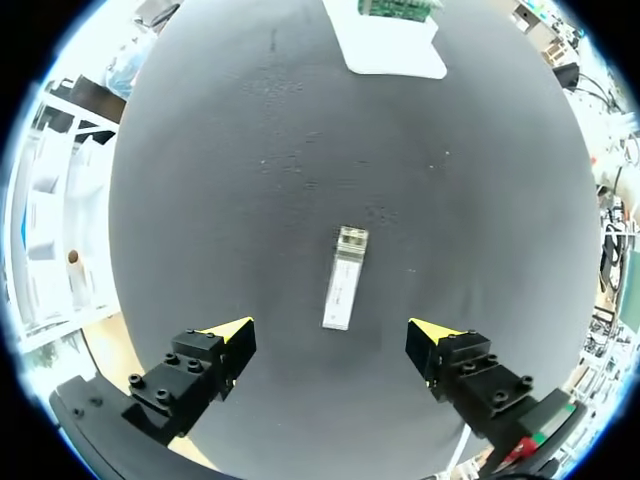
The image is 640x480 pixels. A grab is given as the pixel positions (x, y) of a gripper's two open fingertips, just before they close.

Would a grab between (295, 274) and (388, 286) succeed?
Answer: Yes

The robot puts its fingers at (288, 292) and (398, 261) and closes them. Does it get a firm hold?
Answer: Yes

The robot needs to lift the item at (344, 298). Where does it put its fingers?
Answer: [[310, 275], [374, 285]]

